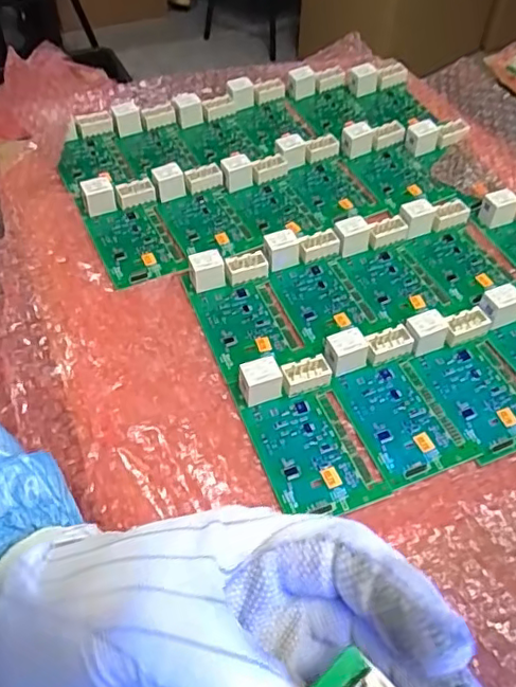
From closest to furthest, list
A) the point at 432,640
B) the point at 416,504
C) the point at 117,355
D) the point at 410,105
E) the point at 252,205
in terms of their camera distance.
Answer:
the point at 432,640 < the point at 416,504 < the point at 117,355 < the point at 252,205 < the point at 410,105

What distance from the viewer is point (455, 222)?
46.9cm

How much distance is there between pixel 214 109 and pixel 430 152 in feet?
0.65

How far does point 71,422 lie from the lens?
13.14 inches

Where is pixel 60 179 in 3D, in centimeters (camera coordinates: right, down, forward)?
(-16.5, -13.7, 49.1)

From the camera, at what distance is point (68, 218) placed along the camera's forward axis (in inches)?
17.64

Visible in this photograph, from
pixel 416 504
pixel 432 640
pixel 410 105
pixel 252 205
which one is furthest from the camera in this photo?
pixel 410 105

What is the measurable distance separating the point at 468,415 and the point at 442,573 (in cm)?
10.3

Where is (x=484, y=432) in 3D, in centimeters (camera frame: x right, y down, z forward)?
(13.3, 5.2, 35.7)

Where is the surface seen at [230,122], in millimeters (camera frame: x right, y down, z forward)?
(-26, -206, 548)

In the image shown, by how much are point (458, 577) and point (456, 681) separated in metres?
0.14

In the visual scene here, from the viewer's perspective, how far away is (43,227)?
44.6 centimetres

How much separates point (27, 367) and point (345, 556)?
23.9 cm

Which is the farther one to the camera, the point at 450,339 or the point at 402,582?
the point at 450,339

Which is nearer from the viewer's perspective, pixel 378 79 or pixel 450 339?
pixel 450 339

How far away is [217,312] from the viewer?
407mm

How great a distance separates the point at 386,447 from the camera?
0.35 meters

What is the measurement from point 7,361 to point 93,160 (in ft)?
0.74

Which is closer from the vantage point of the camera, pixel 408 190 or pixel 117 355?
pixel 117 355

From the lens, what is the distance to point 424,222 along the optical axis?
457mm

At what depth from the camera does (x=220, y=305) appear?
0.41 m

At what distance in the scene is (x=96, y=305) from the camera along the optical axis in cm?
40.2
